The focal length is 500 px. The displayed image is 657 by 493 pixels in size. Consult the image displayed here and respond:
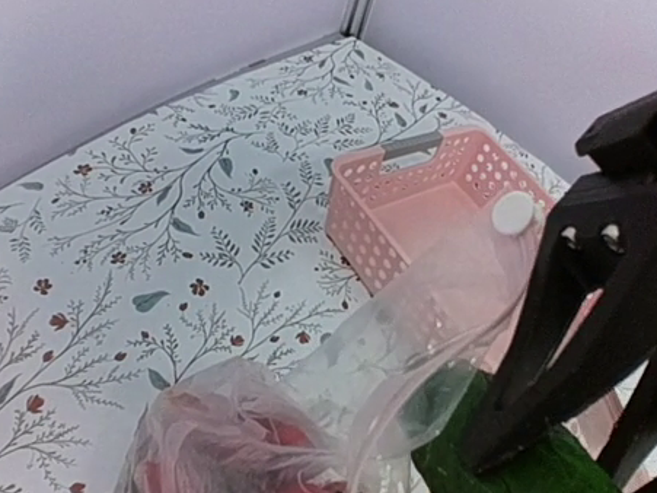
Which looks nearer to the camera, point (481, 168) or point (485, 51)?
point (481, 168)

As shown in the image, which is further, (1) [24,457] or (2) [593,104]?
(2) [593,104]

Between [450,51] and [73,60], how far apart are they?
550 mm

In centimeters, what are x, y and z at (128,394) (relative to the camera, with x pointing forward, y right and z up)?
(35.0, -15.4, -11.2)

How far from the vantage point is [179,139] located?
1.751 feet

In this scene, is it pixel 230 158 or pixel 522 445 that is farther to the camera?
pixel 230 158

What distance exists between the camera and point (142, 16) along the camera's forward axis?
47.6cm

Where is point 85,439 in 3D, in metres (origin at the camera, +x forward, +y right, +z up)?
(0.319, -0.181, -0.140)

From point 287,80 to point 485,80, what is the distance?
30.9 centimetres

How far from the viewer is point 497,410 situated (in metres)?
0.108

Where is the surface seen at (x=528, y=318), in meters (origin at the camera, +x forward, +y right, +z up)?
(0.121, 0.052, -0.018)

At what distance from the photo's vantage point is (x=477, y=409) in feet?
0.378

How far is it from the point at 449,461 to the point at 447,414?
1.3cm

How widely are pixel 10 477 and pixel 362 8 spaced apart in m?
0.804

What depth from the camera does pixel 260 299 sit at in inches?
16.87

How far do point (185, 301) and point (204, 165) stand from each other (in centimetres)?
16.9

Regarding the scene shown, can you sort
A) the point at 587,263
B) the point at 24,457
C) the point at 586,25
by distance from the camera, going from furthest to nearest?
the point at 586,25, the point at 24,457, the point at 587,263

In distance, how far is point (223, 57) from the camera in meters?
0.627

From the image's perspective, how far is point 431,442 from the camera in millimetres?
115

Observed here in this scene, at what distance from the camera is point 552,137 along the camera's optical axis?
69.3 cm

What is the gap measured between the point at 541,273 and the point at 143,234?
1.293 ft

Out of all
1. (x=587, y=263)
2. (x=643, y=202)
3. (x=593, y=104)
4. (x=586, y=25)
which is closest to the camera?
(x=643, y=202)

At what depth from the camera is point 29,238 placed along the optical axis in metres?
0.412
